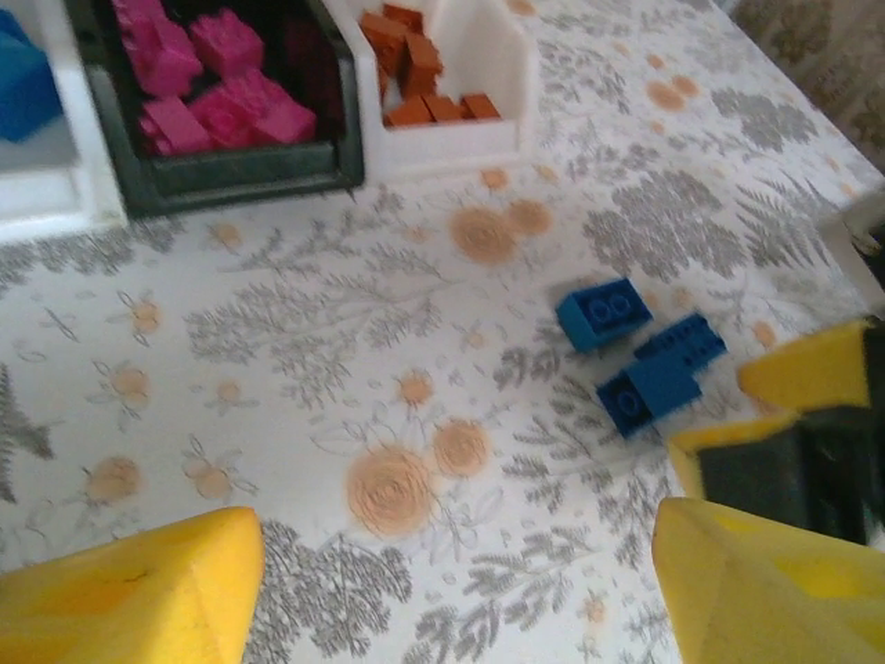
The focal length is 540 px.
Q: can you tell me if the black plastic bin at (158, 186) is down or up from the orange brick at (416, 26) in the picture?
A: down
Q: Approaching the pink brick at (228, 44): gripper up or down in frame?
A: up
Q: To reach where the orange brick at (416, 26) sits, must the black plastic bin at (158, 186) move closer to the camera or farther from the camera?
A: farther
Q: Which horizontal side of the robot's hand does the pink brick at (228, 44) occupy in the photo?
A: left
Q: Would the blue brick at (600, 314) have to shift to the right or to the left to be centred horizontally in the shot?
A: left
